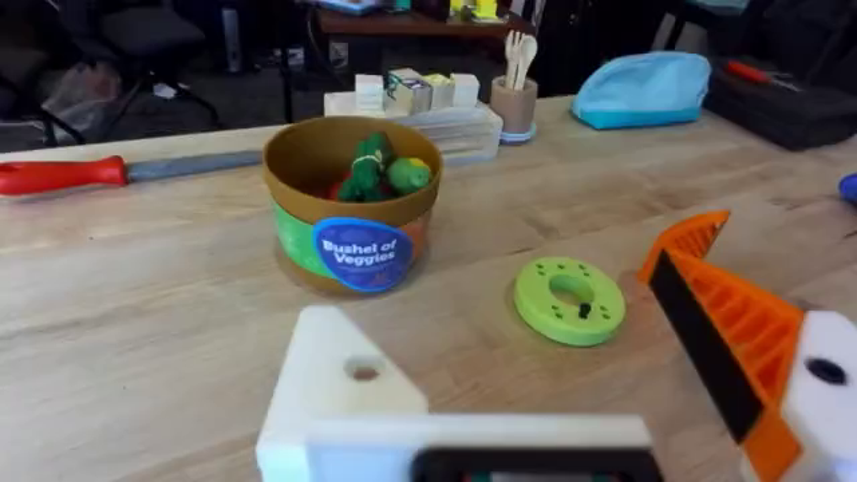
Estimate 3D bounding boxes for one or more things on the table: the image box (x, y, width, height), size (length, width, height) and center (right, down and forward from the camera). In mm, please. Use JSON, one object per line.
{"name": "green plastic ring", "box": [514, 257, 111, 90], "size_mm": [83, 81, 23], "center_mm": [113, 50, 399]}

